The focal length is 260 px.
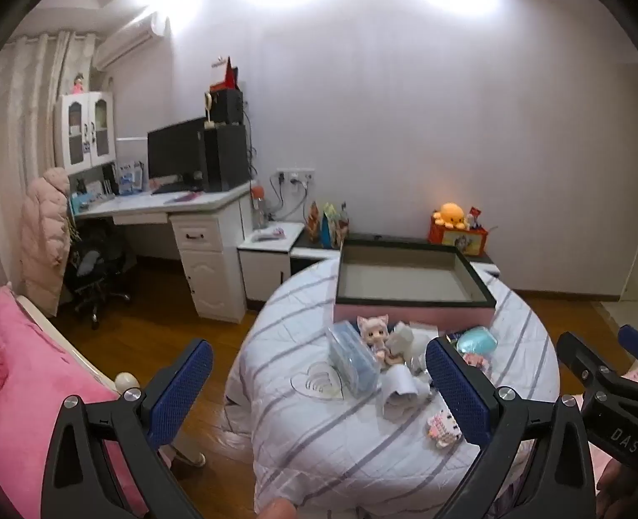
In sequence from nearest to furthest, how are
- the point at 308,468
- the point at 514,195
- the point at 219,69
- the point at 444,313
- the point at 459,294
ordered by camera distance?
the point at 308,468, the point at 444,313, the point at 459,294, the point at 219,69, the point at 514,195

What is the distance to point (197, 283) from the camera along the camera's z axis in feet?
4.369

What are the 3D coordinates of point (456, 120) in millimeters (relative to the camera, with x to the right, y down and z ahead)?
(805, -819, 1189)

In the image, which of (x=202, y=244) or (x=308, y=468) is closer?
(x=308, y=468)

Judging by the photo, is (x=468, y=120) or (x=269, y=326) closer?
(x=269, y=326)

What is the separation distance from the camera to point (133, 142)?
1.577 m

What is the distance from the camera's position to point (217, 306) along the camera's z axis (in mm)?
1398

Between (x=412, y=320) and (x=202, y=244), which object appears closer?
(x=412, y=320)

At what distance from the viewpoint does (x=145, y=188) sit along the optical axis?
1.687m

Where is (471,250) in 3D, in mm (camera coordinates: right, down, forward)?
(884, -56, 1300)

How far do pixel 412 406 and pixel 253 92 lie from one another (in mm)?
1682

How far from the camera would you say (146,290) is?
1701 millimetres

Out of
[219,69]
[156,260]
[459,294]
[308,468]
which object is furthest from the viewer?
[156,260]

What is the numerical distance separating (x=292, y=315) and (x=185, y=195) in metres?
1.196

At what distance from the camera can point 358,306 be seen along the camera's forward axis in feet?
1.266

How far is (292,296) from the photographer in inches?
18.82

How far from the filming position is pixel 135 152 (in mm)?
1611

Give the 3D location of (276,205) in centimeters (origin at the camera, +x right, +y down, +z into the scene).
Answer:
(-27.3, -34.4, 161.0)

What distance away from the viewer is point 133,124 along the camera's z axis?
1.493m

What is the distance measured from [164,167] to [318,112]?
3.515 ft

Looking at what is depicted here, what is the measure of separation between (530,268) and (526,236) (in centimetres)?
28.4

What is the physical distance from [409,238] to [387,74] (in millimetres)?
1021

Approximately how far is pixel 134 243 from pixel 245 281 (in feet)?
4.970
